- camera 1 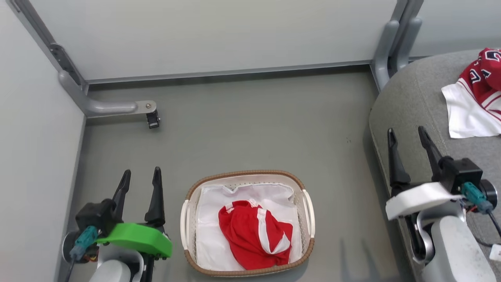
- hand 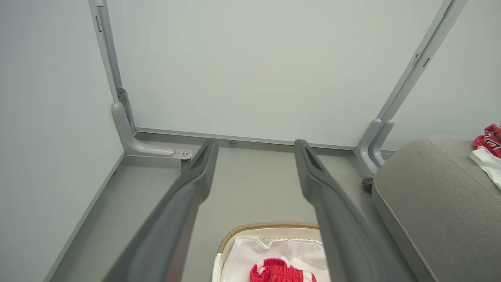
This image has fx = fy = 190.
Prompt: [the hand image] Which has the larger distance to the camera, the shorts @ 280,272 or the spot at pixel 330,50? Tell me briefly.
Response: My answer is the spot at pixel 330,50.

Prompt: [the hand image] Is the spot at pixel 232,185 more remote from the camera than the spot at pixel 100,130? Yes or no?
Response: Yes

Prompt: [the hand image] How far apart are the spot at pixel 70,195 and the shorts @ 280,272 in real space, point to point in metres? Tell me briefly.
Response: Roughly 0.469 m in a straight line.

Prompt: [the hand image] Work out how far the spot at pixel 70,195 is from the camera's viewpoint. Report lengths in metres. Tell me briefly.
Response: Close to 0.391 m.

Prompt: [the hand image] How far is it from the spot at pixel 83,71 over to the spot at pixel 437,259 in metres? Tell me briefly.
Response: Just about 0.911 m.

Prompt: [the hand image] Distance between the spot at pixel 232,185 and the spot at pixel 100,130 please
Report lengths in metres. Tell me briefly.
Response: It's about 0.424 m.

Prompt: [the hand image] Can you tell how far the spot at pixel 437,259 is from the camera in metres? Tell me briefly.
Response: I'd say 0.423 m.

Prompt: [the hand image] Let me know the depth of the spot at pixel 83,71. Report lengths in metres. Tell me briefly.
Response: Looks like 0.394 m.

